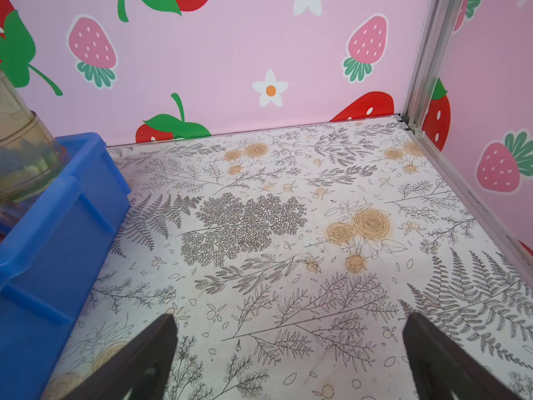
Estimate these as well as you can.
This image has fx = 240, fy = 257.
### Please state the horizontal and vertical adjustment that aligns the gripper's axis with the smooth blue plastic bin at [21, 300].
It's 203 mm to the left and 61 mm down.

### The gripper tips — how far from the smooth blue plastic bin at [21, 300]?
222 mm from the fingertips.

